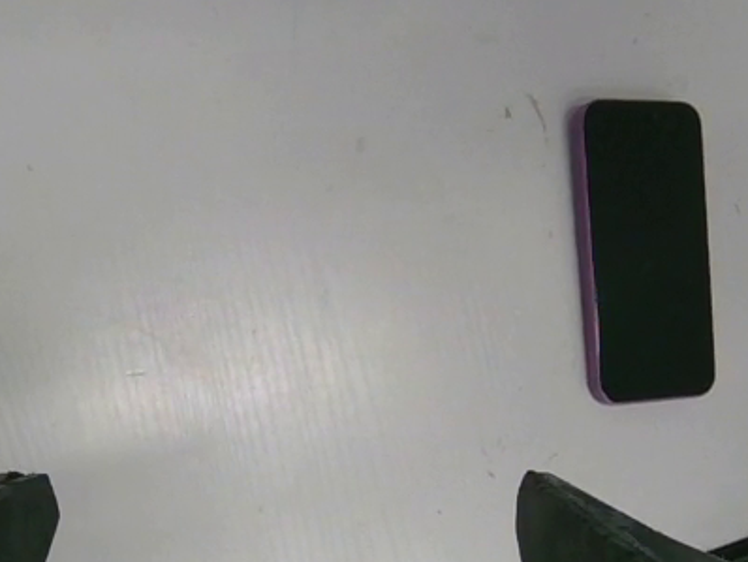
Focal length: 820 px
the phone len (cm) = 14.5
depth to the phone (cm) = 39.6
